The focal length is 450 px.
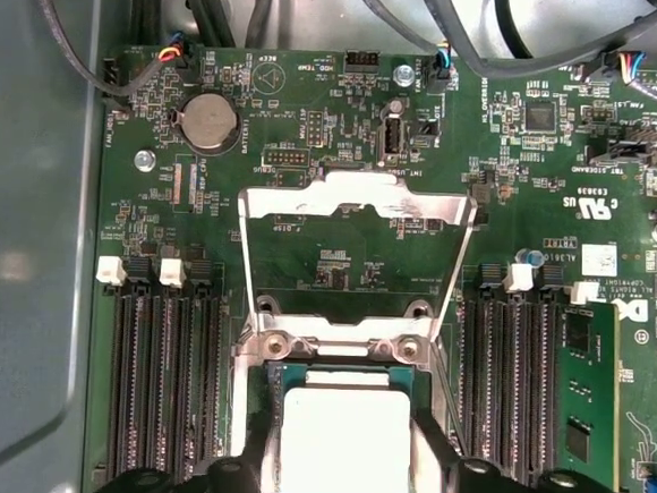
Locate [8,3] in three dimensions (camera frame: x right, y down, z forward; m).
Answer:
(-0.085, -0.065, 0.116)

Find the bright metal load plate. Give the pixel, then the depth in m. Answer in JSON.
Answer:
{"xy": [353, 210], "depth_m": 0.167}

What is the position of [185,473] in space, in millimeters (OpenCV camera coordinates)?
(-50, 79, 156)

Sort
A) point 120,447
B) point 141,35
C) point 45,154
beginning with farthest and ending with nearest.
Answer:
1. point 141,35
2. point 120,447
3. point 45,154

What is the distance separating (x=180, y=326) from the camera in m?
0.16

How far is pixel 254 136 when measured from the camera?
0.17m

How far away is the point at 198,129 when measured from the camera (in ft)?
0.52

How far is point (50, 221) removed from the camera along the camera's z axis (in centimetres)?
13.7

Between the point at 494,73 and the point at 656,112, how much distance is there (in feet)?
0.23

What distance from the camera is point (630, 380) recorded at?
0.17m

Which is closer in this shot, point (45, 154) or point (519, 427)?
point (45, 154)

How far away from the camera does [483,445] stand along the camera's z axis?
0.16 meters

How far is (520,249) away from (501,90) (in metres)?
0.06

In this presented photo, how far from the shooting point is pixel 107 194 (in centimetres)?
16.2

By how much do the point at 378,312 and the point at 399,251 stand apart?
23mm

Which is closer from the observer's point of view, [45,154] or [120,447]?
[45,154]

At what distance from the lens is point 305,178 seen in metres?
0.17

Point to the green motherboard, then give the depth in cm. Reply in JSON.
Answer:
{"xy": [331, 112], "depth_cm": 16.7}

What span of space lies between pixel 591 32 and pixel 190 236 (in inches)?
7.19
